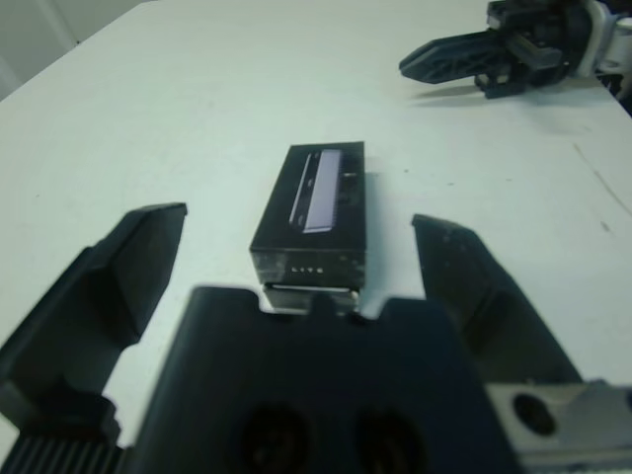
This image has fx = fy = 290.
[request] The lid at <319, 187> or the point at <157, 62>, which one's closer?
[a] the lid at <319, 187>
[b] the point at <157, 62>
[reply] a
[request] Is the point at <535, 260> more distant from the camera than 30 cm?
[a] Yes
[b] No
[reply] b
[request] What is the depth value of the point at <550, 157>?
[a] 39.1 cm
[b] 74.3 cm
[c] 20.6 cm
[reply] c
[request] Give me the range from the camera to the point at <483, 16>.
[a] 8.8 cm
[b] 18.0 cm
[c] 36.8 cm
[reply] c
